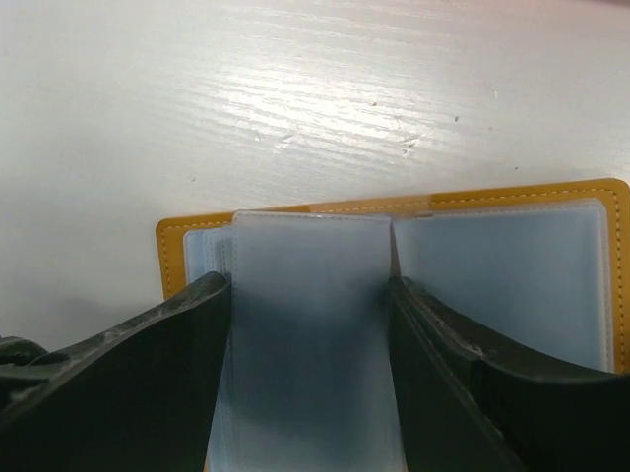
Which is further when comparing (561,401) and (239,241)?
(239,241)

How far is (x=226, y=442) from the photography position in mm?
158

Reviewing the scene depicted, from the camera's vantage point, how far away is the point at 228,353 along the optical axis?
0.152m

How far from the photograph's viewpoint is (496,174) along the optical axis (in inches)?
5.73

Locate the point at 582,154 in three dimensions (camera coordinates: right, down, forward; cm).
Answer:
(9.0, -2.7, 14.1)

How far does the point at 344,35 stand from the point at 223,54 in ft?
0.144

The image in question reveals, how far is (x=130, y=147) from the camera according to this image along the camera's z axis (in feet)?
0.533

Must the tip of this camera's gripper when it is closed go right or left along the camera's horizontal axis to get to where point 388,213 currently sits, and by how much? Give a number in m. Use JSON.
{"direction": "right", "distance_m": 0.028}

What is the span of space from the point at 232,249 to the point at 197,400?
56 millimetres

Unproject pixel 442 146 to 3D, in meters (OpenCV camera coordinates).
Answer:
(0.044, -0.031, 0.147)

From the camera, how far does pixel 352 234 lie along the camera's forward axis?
0.462ft

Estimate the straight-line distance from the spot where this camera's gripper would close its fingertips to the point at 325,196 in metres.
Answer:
0.033

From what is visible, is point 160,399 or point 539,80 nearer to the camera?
point 160,399

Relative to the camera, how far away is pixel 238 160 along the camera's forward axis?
0.517 feet

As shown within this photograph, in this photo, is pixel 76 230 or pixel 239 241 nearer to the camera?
pixel 239 241

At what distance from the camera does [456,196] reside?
0.148m

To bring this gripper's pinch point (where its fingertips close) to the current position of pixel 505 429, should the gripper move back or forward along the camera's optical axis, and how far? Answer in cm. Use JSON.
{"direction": "back", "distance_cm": 9.1}

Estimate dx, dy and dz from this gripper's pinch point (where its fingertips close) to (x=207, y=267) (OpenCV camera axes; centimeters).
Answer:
(-3.7, -0.6, 0.6)

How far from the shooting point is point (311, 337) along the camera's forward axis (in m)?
0.147

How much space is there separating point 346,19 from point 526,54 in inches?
2.44

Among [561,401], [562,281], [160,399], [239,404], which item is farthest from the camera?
[239,404]

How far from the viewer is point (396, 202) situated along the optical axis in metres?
0.151

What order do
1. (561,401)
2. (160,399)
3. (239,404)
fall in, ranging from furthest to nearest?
(239,404) > (160,399) > (561,401)

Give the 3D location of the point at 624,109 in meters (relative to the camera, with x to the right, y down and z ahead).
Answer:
(0.102, -0.042, 0.138)

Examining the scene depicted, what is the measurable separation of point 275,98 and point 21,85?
0.103 m

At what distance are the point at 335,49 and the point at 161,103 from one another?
68 millimetres

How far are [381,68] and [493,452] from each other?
124mm
